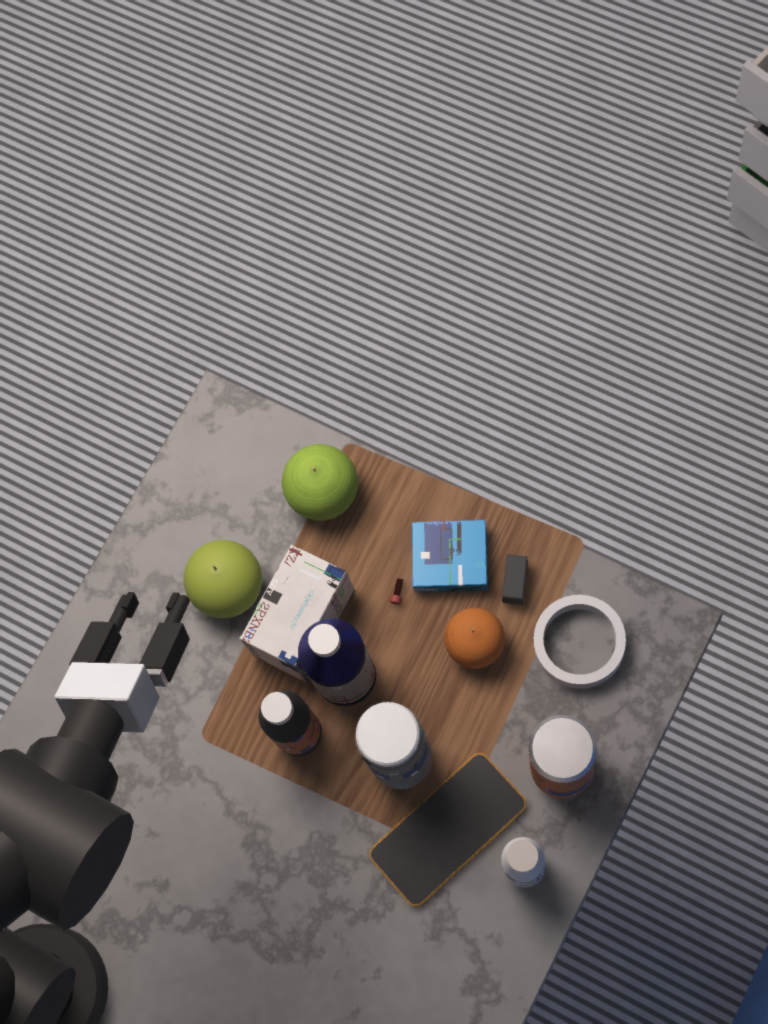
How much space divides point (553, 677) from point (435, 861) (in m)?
0.226

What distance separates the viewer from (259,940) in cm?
166.0

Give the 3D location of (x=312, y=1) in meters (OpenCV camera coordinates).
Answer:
(-0.133, -0.951, 3.021)

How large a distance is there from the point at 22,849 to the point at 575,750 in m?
0.580

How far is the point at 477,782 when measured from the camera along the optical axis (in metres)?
1.677

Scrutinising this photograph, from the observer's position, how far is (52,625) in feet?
8.867

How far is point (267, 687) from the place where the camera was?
173.9cm

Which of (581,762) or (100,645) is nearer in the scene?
(100,645)

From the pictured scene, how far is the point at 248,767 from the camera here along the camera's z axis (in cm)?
171.5

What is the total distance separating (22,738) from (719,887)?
1197mm

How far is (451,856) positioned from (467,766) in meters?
0.093

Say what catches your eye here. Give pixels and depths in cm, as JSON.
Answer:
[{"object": "bottle", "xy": [290, 723], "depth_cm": 160.1}]

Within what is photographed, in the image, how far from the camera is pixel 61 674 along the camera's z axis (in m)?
1.767

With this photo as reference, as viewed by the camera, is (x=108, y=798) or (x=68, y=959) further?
(x=68, y=959)

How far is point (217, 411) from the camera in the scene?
1.842 metres

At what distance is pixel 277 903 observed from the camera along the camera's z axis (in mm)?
1669

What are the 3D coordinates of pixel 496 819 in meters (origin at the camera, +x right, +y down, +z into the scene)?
(0.115, 0.316, 1.664)

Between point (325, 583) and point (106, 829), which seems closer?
point (106, 829)
